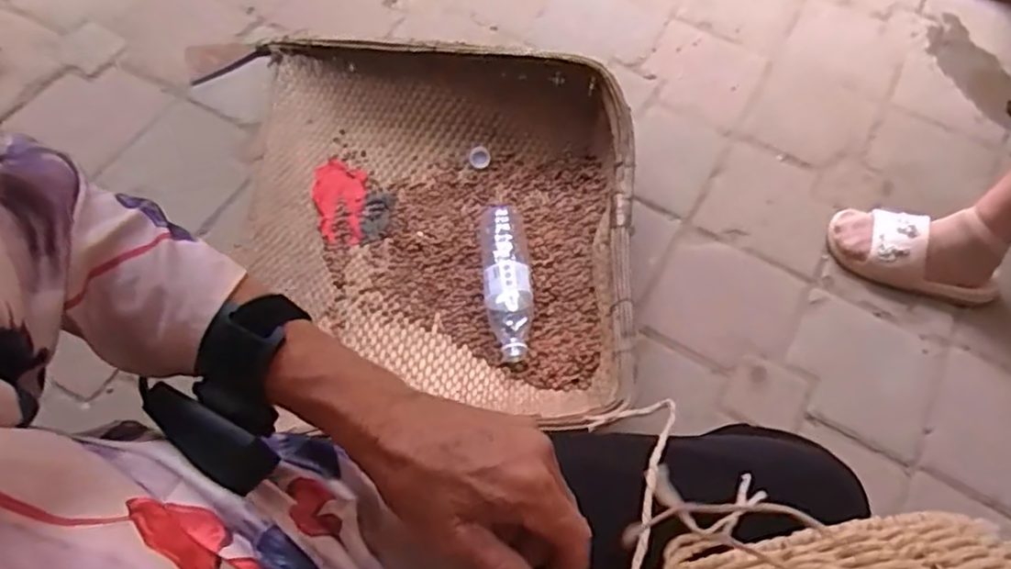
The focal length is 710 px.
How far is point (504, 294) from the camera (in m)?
0.946
